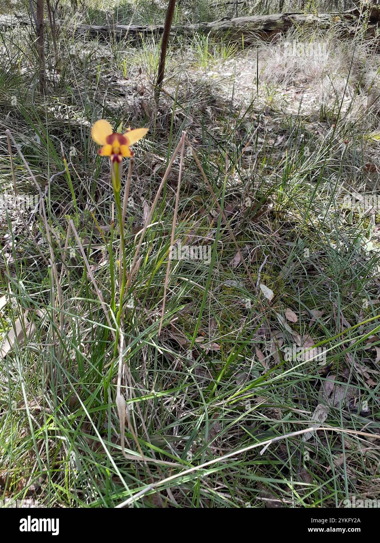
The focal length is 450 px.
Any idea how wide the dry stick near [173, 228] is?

Around 0.3 cm.

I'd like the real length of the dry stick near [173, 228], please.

Around 19.2 cm.

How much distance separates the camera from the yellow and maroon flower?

Around 33.2 cm.

